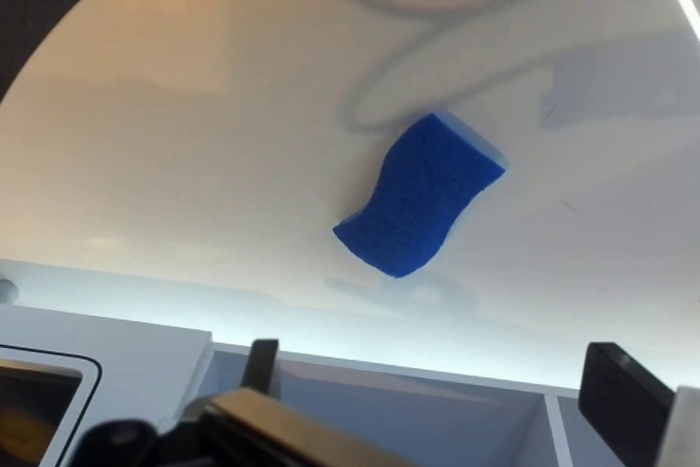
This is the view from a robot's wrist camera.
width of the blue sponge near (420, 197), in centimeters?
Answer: around 6.6 cm
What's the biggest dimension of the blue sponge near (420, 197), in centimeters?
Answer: around 12.1 cm
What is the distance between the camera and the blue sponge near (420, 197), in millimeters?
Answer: around 392 mm
